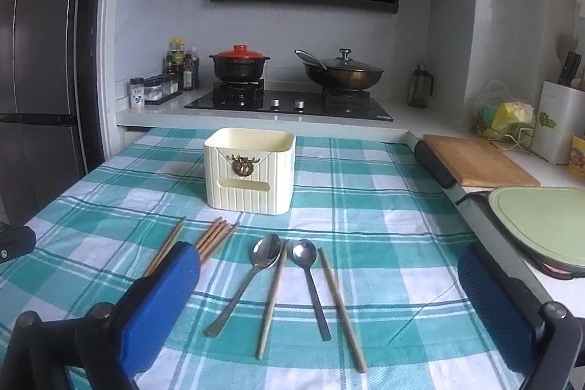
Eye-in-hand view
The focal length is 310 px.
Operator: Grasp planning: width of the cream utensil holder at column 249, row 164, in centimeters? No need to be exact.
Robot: Just about 16 cm.
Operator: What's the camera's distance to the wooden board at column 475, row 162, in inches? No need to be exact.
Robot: It's roughly 27 in from the lens.
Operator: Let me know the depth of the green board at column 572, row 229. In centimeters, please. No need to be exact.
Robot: The green board at column 572, row 229 sits about 42 cm away.
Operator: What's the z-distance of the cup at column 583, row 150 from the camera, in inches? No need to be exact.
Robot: Roughly 28 in from the viewpoint.
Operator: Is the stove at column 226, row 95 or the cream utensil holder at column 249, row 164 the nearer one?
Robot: Should be the cream utensil holder.
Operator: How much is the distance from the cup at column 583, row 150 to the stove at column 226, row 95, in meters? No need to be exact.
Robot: Estimated: 1.27 m.
